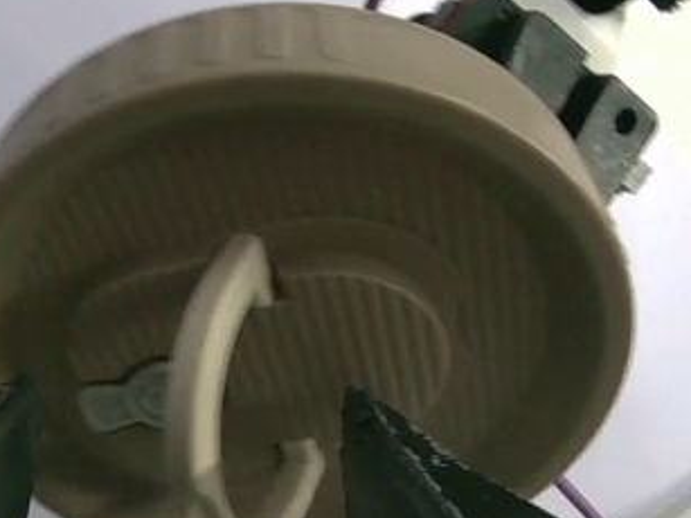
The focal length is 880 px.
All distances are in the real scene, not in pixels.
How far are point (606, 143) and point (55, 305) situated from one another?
0.157 metres

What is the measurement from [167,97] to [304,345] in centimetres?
5.0

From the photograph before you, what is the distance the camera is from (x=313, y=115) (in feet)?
0.399

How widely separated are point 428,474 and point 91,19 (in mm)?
813

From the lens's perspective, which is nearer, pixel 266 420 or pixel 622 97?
pixel 266 420

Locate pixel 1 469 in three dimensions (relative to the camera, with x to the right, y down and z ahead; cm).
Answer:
(-4.9, 3.0, 11.9)

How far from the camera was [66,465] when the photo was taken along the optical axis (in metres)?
0.155

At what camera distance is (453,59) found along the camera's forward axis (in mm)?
127

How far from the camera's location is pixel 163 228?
5.26 inches

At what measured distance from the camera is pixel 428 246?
5.50 inches

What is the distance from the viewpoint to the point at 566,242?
13.5cm

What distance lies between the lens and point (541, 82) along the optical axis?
23.1 cm

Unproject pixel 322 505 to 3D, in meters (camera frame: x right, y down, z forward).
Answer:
(-0.004, 0.047, 0.167)

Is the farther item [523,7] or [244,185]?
[523,7]

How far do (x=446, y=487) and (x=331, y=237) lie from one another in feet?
0.163

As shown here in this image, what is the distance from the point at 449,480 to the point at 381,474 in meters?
0.012

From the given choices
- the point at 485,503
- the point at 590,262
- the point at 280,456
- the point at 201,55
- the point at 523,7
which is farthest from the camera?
the point at 523,7

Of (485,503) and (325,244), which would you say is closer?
(485,503)

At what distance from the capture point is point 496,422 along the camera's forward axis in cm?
16.3

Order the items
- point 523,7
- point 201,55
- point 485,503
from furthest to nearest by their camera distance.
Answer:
1. point 523,7
2. point 201,55
3. point 485,503

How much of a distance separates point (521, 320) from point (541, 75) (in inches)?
3.96

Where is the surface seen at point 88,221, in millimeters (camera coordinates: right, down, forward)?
(-39, -6, 131)

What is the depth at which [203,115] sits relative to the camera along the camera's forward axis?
0.391 feet
